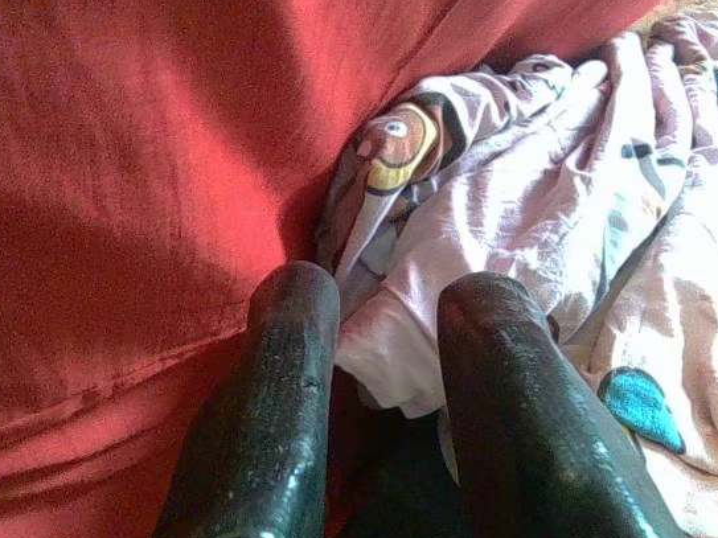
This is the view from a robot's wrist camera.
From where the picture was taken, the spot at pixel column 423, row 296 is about 30.2 centimetres away.
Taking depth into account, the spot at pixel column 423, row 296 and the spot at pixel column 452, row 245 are 3.5 centimetres apart.
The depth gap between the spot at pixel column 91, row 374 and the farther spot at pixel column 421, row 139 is 10.0 centimetres.
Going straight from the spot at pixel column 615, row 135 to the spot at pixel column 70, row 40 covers 37.9 centimetres.
